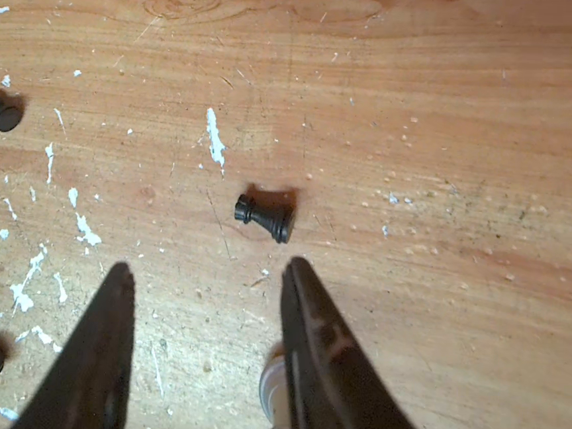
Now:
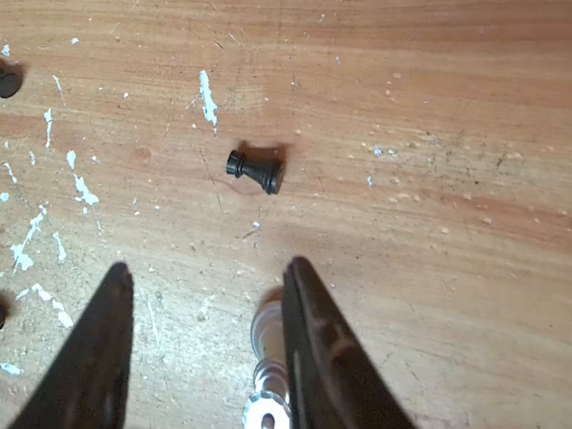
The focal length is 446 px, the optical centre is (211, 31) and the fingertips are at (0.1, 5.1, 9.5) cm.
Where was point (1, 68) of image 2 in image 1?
[2, 100]
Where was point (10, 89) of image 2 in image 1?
[11, 122]
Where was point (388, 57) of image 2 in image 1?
[405, 100]
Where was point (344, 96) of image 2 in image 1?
[358, 140]
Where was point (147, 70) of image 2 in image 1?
[152, 106]
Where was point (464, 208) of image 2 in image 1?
[485, 263]
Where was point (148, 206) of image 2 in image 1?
[152, 248]
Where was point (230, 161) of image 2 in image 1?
[238, 205]
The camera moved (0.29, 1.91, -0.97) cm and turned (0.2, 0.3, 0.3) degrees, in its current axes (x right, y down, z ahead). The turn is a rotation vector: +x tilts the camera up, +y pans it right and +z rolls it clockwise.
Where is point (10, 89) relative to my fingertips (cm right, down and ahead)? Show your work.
Same point in image 1: (11, 122)
Lens distortion: small, but non-square pixels can throw off triangulation
Depth by eye ≈ 27.8 cm
Right of the camera ≈ -12.5 cm
Down from the camera ≈ 3.4 cm
Offset = (right, down, depth) − fingertips = (-12.5, 3.4, 27.8) − (0.1, 5.1, 9.5) = (-12.6, -1.7, 18.3) cm
Between the fingers? no
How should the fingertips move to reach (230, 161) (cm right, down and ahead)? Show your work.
Same point in image 1: (238, 205)
Lens distortion: small
Corrected for the turn = (238, 205) rotated by (-0.2, -0.3, -0.3) degrees = (237, 207)
Parallax in y = 207 − 161 = 46 px
Pixels from centre = 207 − 31 = 176 px
Depth = (focal length × move down − pixels from centre × move ahead) / parallax = (446 × 1.91 − 176 × (-0.97)) / 46 = (851.86 − (-170.72)) / 46 = 1022.58 / 46 = 22.2 cm
Right of the camera ≈ 1.0 cm
Down from the camera ≈ 6.0 cm
Offset = (right, down, depth) − fingertips = (1.0, 6.0, 22.2) − (0.1, 5.1, 9.5) = (0.9, 0.9, 12.7) cm
Between the fingers? no
